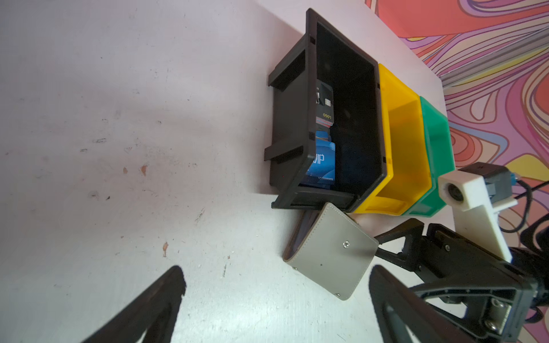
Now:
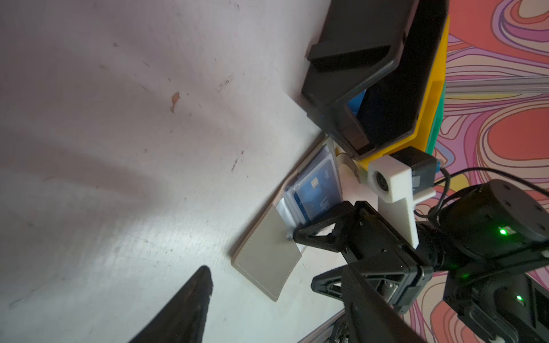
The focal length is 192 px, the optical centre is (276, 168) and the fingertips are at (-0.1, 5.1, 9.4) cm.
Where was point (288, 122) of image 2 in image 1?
[266, 212]
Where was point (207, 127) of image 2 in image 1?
[194, 253]
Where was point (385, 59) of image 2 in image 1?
[303, 154]
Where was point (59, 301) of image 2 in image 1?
out of view
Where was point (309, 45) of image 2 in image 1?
[264, 149]
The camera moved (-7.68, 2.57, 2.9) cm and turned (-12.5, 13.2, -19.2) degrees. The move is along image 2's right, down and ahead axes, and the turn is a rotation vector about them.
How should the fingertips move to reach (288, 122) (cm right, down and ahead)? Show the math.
Same point in image 1: (266, 212)
Lens distortion: small
Without the rotation = (266, 212) rotated by (12.5, -13.2, 19.2) degrees = (214, 158)
Parallax in x = 214 - 288 = -74 px
Pixels from centre = 214 - 276 = -62 px
Depth = (focal length × move right - pixels from centre × move ahead) / parallax = (192 × (-7.68) - (-62) × 2.9) / (-74) = (-1474.56 - (-179.8)) / (-74) = -1294.76 / (-74) = 17.5 cm
Right of the camera ≈ 1.2 cm
Down from the camera ≈ -3.9 cm
From the fingertips = (right, down, depth) - fingertips = (1.2, -3.9, 17.5) - (-0.1, 5.1, 9.4) = (1.3, -9.0, 8.1) cm
Is that point where the fingertips would close? no
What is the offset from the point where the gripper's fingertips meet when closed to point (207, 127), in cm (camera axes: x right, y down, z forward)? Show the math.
Same point in image 1: (194, 253)
Lens distortion: small
Without the rotation = (194, 253) rotated by (12.5, -13.2, 19.2) degrees = (123, 175)
Parallax in x = 123 - 207 = -84 px
Pixels from centre = 123 - 276 = -153 px
Depth = (focal length × move right - pixels from centre × move ahead) / parallax = (192 × (-7.68) - (-153) × 2.9) / (-84) = (-1474.56 - (-443.7)) / (-84) = -1030.86 / (-84) = 12.3 cm
Right of the camera = (x - centre x) × depth / focal length = (207 - 276) × 12.3 / 192 = -4.4 cm
Down from the camera = (y - centre y) × depth / focal length = (127 - 168) × 12.3 / 192 = -2.6 cm
From the fingertips = (right, down, depth) - fingertips = (-4.4, -2.6, 12.3) - (-0.1, 5.1, 9.4) = (-4.3, -7.7, 2.9) cm
Is that point where the fingertips would close? no
